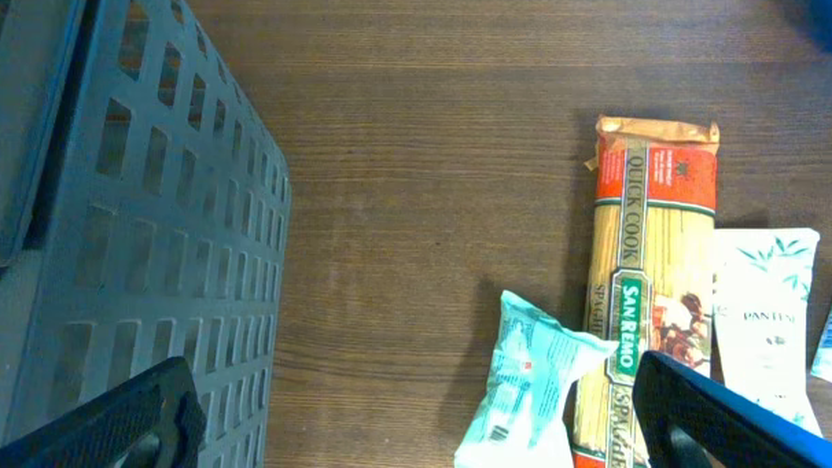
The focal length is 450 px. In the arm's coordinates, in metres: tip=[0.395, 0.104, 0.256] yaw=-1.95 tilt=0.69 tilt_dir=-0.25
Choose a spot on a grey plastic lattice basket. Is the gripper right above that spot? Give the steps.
Grey plastic lattice basket: at (139, 283)
Where the gripper would land: (450, 342)
Error right in the picture ≈ -0.105 m
Error up in the picture ≈ 0.025 m
Picture right, in the arm's axes = (cos(yaw), sin(yaw)) = (cos(-1.95), sin(-1.95)) = (-0.370, -0.929)
Picture up, in the arm's axes = (-sin(yaw), cos(yaw)) = (0.929, -0.370)
Move = error right × picture right + error up × picture up = -0.105 × (-0.370, -0.929) + 0.025 × (0.929, -0.370) = (0.062, 0.088) m
Goal = tip + move = (0.395, 0.104) + (0.062, 0.088) = (0.457, 0.192) m
Length of the move = √(0.062² + 0.088²) = 0.108 m
Lined up (within 0.02 m)? 0.108 ≥ 0.02, so no
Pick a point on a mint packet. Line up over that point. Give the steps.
Mint packet: at (545, 356)
Where the gripper would land: (450, 342)
Error right in the picture ≈ 0.067 m
Error up in the picture ≈ -0.008 m
Picture right, in the arm's axes = (cos(yaw), sin(yaw)) = (cos(-1.95), sin(-1.95)) = (-0.370, -0.929)
Picture up, in the arm's axes = (-sin(yaw), cos(yaw)) = (0.929, -0.370)
Move = error right × picture right + error up × picture up = 0.067 × (-0.370, -0.929) + (-0.008) × (0.929, -0.370) = (-0.032, -0.059) m
Goal = tip + move = (0.395, 0.104) + (-0.032, -0.059) = (0.363, 0.045) m
Length of the move = √((-0.032)² + (-0.059)²) = 0.067 m
Already lined up (within 0.02 m)? 0.067 ≥ 0.02, so no
